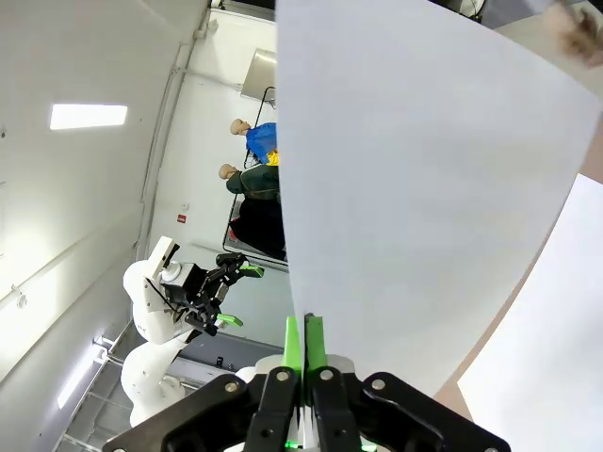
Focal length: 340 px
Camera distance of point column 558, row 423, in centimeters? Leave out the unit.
21.3

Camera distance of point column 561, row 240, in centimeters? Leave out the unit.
28.2

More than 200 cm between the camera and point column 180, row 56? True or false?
true

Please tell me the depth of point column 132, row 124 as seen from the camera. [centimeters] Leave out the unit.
299.1

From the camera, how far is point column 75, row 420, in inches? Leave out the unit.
95.1

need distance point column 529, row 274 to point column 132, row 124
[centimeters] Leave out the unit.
352.0

